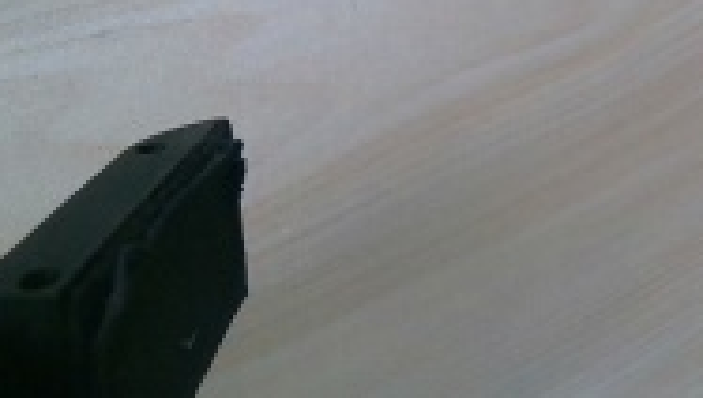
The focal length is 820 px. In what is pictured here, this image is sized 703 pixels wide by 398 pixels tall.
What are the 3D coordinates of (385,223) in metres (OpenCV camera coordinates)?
(0.009, 0.006, 0.196)

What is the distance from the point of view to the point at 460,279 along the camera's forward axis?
0.659 ft

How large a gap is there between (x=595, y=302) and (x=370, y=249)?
0.063 m

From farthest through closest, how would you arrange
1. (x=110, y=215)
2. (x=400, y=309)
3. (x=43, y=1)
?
1. (x=400, y=309)
2. (x=43, y=1)
3. (x=110, y=215)

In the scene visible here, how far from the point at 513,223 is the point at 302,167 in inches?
2.16

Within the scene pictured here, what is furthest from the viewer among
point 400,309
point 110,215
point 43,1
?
point 400,309

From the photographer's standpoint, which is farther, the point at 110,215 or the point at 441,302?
the point at 441,302

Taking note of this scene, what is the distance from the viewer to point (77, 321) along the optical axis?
70mm

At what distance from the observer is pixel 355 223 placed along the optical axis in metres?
0.194

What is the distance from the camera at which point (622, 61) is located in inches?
8.33

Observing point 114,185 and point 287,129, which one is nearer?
point 114,185

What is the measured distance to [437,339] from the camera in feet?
0.654

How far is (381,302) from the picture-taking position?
19.6cm

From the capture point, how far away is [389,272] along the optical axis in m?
0.196

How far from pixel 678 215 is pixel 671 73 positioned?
0.131ft

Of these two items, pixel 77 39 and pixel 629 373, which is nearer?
pixel 77 39

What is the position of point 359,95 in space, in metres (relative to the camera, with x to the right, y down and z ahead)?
(0.002, -0.025, 0.193)

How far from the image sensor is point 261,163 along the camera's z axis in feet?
0.618

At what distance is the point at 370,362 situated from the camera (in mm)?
195

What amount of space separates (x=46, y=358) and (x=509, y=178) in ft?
0.486

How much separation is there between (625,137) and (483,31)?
0.049 meters

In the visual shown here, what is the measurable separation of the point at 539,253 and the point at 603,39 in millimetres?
60

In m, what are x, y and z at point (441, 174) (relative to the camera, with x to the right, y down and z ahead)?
(0.022, -0.006, 0.199)
